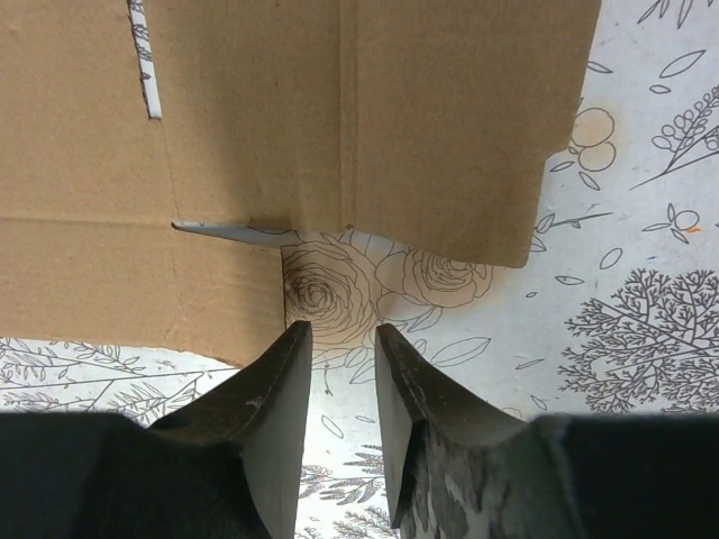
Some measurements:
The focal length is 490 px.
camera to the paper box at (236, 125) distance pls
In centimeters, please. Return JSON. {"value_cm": 13}
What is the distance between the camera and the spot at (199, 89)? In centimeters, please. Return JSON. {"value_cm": 13}
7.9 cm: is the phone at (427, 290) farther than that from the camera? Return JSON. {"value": null}
